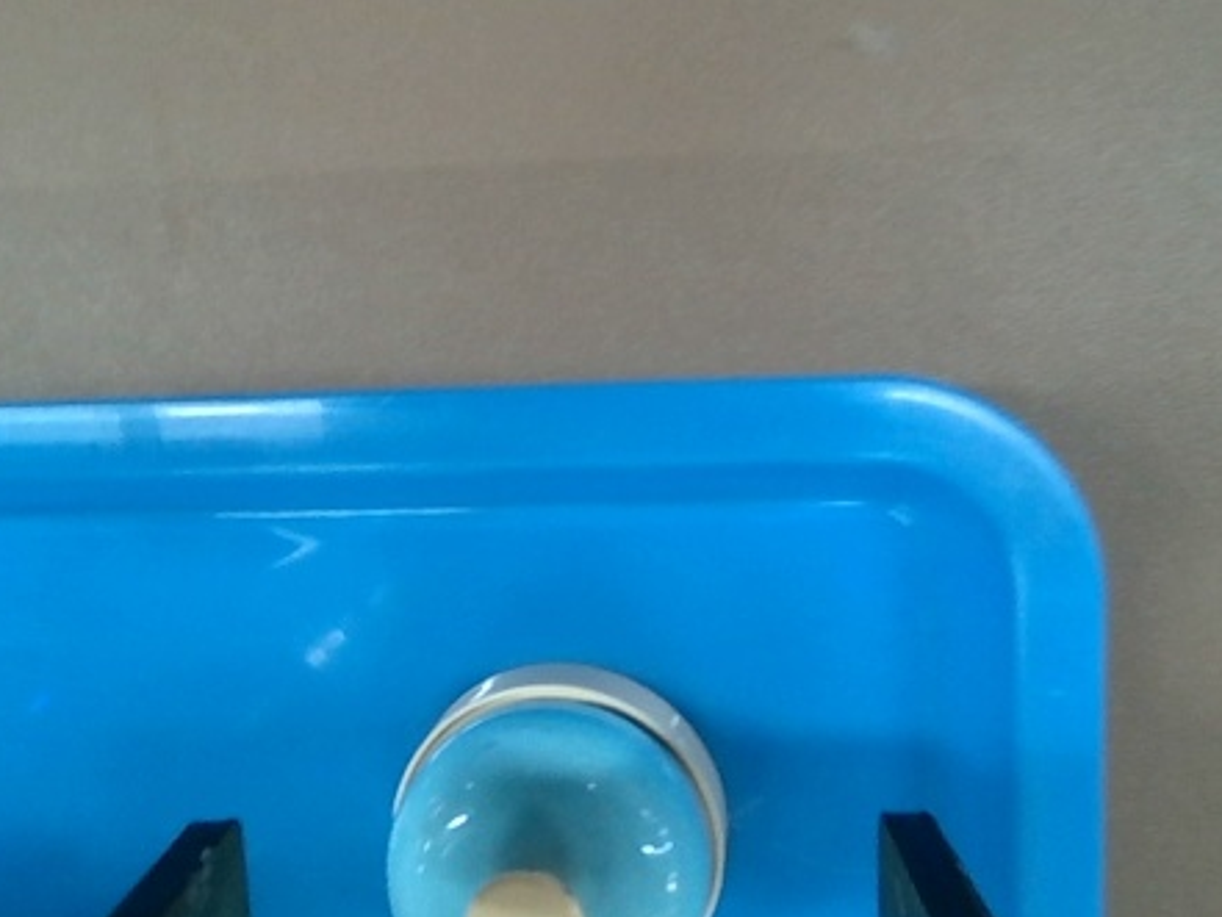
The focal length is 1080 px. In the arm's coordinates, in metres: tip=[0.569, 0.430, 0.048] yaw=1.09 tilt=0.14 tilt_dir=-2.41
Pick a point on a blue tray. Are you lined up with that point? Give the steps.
Blue tray: pixel (56, 633)
Going straight down, the gripper lands at: (580, 794)
Offset right in the image: about -0.113 m
Offset up in the image: about 0.019 m
Image right, in the arm's axes = (cos(yaw), sin(yaw)) = (cos(1.09), sin(1.09)) = (0.462, 0.887)
Image up, in the arm's axes = (-sin(yaw), cos(yaw)) = (-0.887, 0.462)
Move = offset right * image right + offset up * image up = -0.113 * (0.462, 0.887) + 0.019 * (-0.887, 0.462) = (-0.069, -0.091) m
New position = tip + move = (0.569, 0.430) + (-0.069, -0.091) = (0.500, 0.339) m
Length of the move = sqrt((-0.069)^2 + (-0.091)^2) = 0.114 m
Lined up (within 0.02 m)? 0.114 >= 0.02, so no
